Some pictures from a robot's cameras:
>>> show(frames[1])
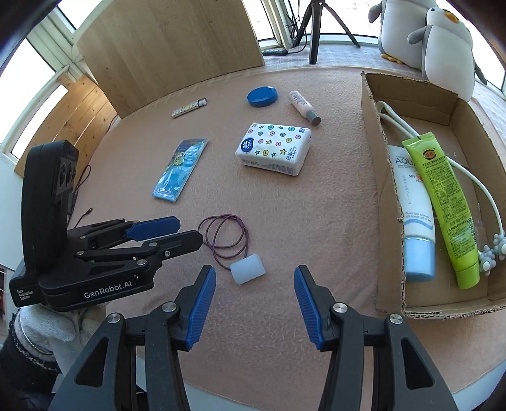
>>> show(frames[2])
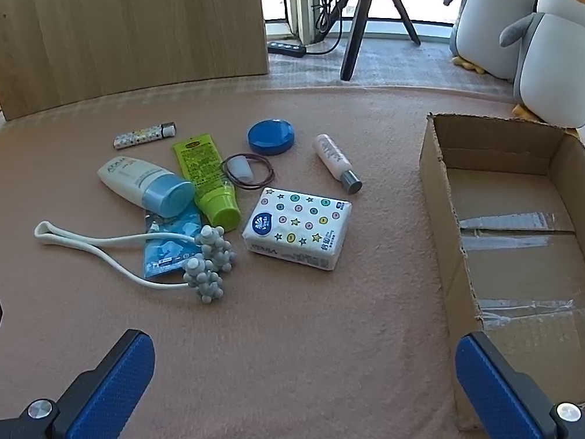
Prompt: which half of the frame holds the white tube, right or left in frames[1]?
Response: right

